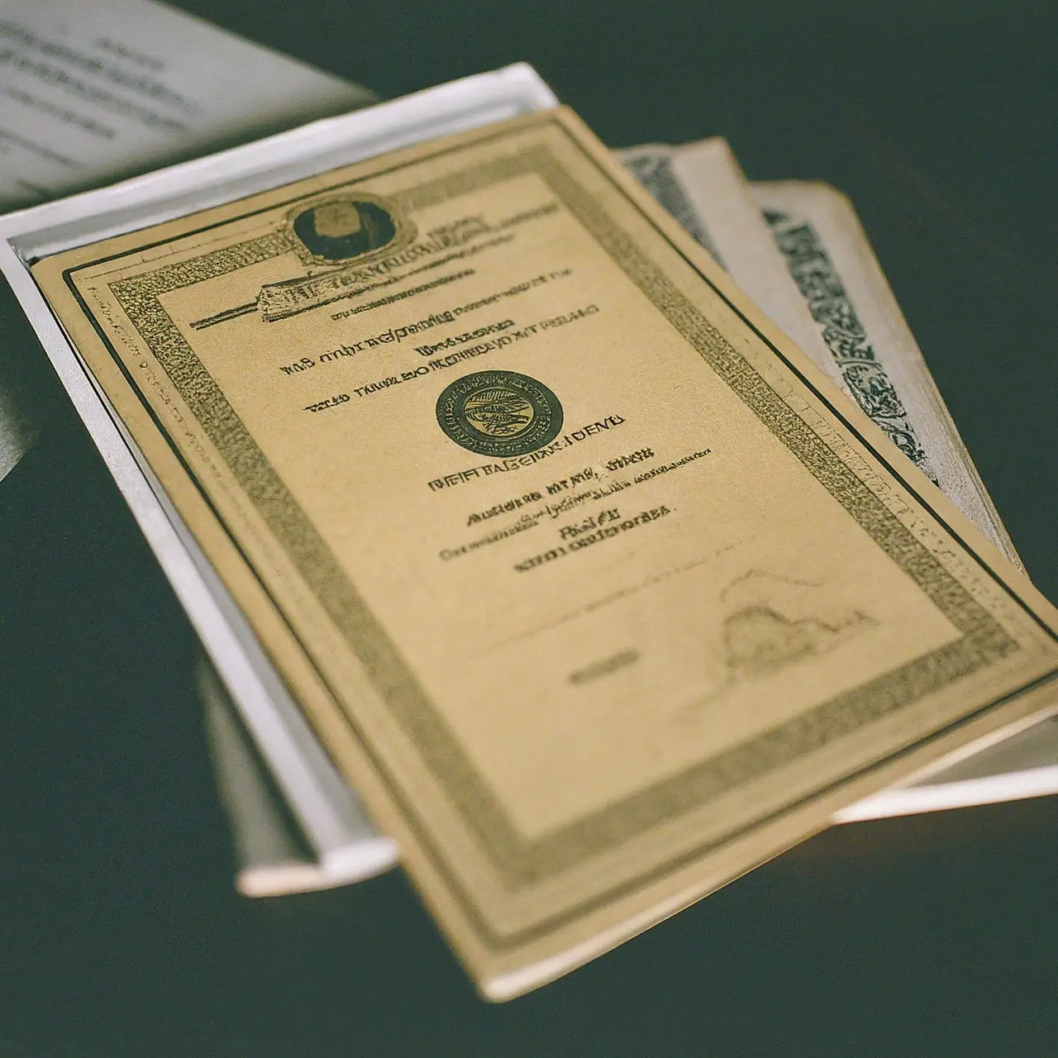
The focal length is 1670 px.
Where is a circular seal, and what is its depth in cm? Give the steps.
Position in the image: (499, 414)
Edge pixels: (437, 408), (561, 418)
Apparent span = √((561 − 437)² + (418 − 408)²) = 124 px
True span ≈ 4.0 cm
Depth = focal length × true span ÷ apparent span = 1670 × 4.0 ÷ 124 = 53.9 cm
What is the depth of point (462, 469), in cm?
52.1
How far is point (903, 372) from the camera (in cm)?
58.9
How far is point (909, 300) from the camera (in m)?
0.614
